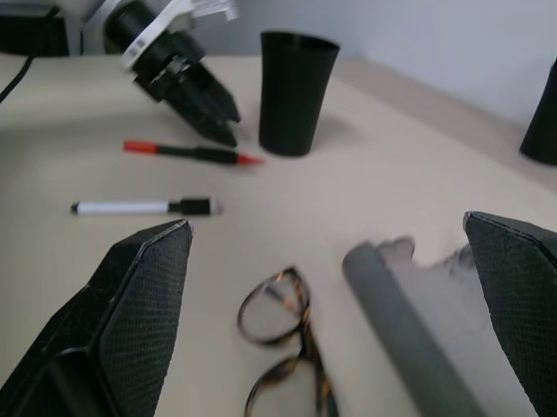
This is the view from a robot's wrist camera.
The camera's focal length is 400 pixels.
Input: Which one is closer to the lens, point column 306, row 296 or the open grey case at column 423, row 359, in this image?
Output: the open grey case at column 423, row 359
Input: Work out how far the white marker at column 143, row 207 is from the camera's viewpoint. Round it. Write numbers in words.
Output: thirty-two centimetres
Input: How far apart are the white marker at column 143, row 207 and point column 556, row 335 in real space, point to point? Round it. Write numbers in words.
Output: thirty centimetres
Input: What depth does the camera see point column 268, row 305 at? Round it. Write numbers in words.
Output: twenty-five centimetres
